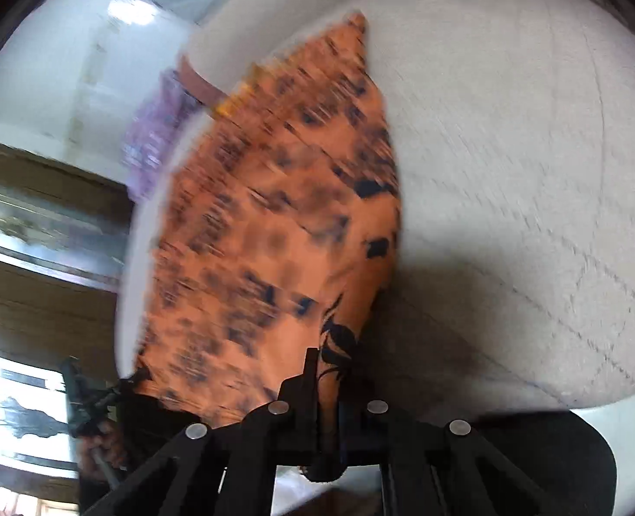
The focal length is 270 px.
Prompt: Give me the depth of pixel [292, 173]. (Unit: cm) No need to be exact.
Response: around 23 cm

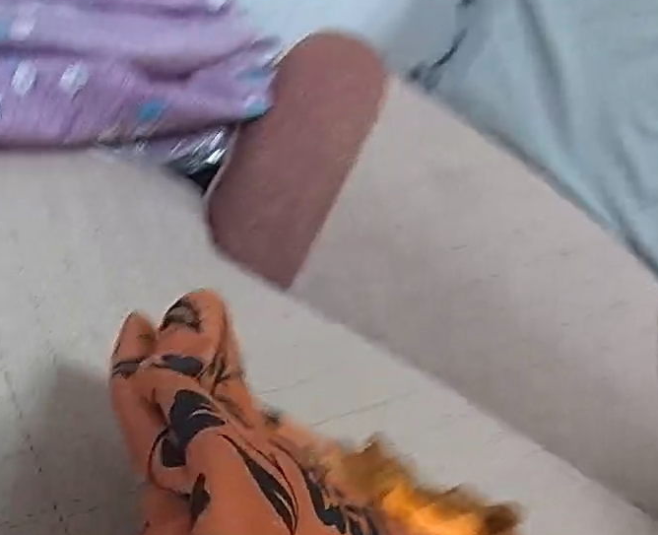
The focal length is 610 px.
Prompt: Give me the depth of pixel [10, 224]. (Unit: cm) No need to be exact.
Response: around 39 cm

